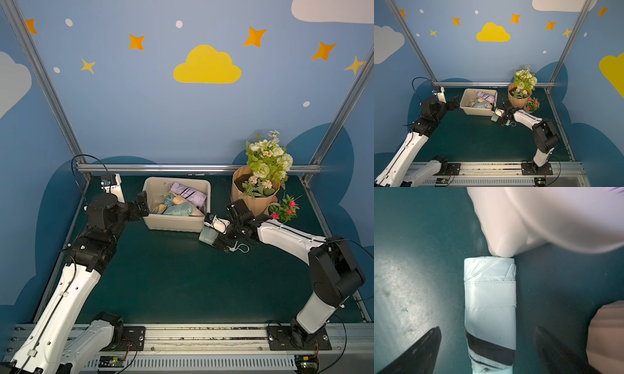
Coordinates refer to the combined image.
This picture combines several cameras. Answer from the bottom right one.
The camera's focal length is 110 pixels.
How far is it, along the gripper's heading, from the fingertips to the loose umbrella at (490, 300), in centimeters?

Approx. 4 cm.

